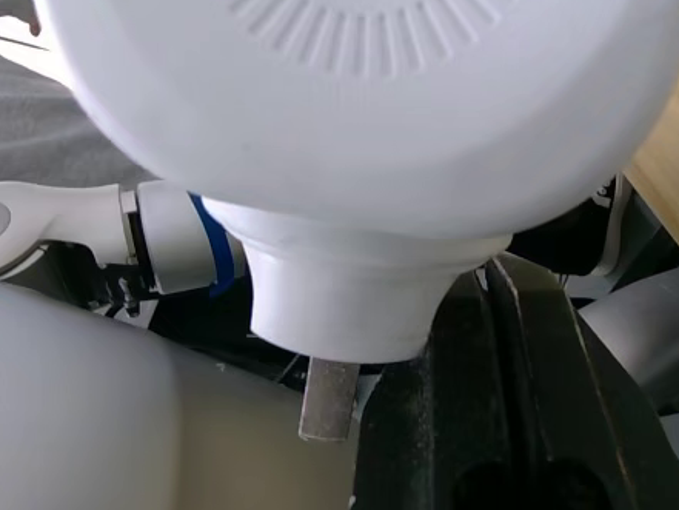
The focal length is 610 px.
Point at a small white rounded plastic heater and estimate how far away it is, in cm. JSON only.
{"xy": [394, 53], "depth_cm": 5.2}
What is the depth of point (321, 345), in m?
0.063
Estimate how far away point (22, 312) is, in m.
0.250
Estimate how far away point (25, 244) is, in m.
0.272
